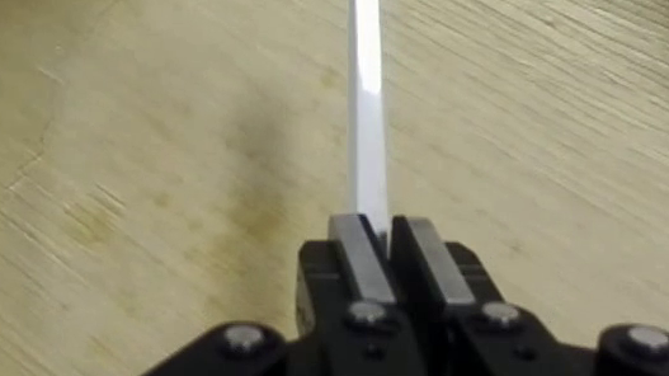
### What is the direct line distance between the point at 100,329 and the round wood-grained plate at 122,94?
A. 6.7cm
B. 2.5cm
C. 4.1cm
A

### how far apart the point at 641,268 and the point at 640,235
0.9cm

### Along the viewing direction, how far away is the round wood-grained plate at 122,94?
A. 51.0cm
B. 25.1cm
B

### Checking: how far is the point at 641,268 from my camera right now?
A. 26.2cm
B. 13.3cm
A

